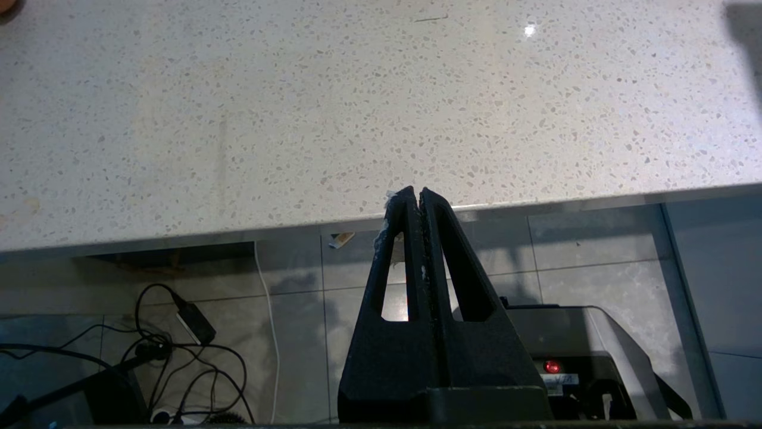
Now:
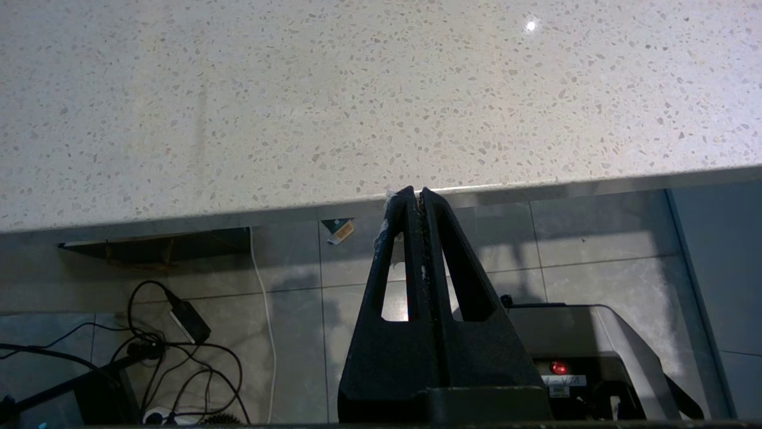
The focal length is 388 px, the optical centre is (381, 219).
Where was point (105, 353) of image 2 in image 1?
[113, 353]
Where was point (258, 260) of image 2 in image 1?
[262, 263]
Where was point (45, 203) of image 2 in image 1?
[86, 221]
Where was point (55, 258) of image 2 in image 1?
[68, 262]
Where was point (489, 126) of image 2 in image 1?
[477, 152]
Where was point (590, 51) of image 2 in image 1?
[567, 84]
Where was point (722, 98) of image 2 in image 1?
[683, 126]
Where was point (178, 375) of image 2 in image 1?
[184, 375]
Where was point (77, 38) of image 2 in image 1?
[111, 72]
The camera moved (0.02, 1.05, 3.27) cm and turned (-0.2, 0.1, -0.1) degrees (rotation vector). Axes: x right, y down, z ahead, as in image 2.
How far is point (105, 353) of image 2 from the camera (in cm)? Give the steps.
In image 1: (113, 353)
Lens distortion: small
Corrected for the turn = (113, 353) rotated by (0.2, -0.1, 0.1) degrees = (112, 351)
Shift in x = 112 − 105 = 7 px, too small to triangulate
Depth ≈ 102.4 cm
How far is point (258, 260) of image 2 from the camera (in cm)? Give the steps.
In image 1: (262, 263)
Lens distortion: small
Corrected for the turn = (262, 263) rotated by (0.2, -0.1, 0.1) degrees = (261, 261)
Shift in x = 261 − 258 = 3 px, too small to triangulate
Depth ≈ 108.3 cm
